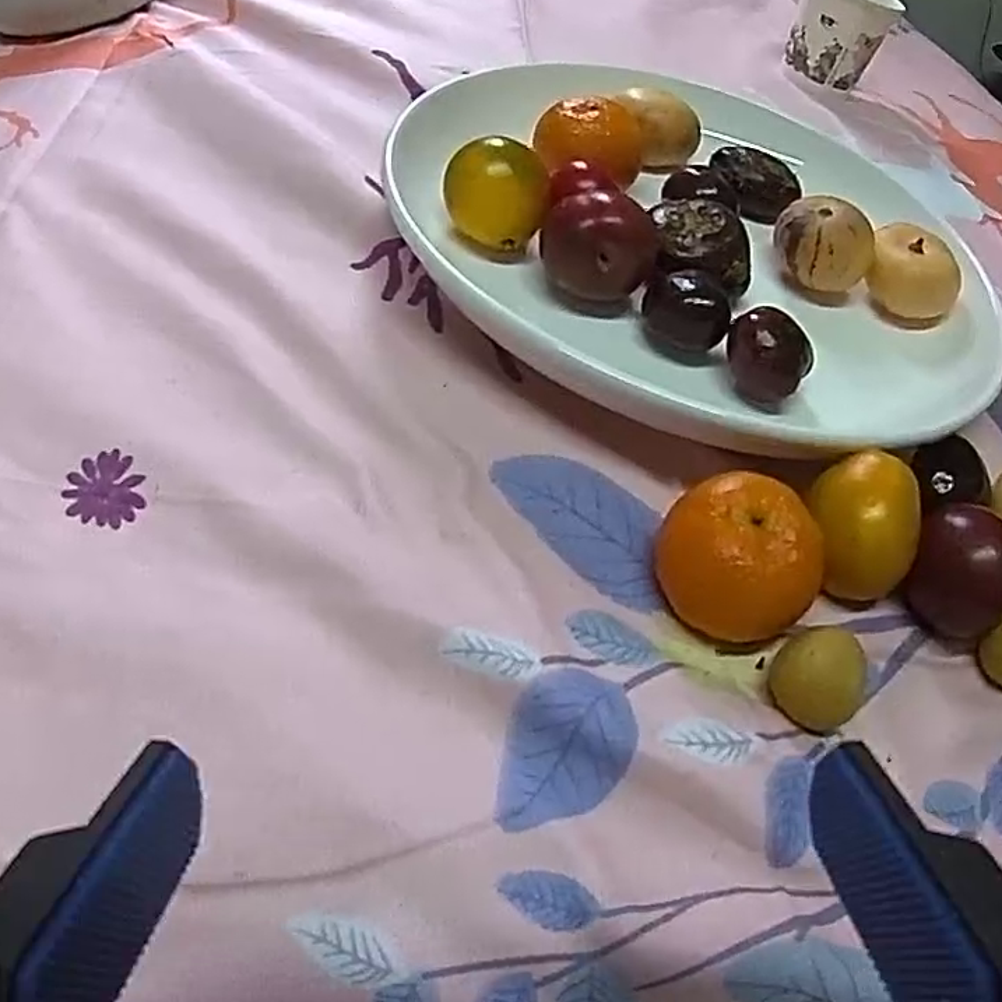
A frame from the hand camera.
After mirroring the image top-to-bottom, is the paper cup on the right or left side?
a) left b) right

b) right

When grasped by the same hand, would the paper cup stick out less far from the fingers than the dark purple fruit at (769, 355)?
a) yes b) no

b) no

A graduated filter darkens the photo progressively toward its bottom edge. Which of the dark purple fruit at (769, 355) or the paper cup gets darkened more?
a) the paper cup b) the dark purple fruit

b) the dark purple fruit

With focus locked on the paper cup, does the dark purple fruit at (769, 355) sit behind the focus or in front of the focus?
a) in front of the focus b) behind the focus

a) in front of the focus

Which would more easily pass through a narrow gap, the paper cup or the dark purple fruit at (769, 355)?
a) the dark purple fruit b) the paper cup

a) the dark purple fruit

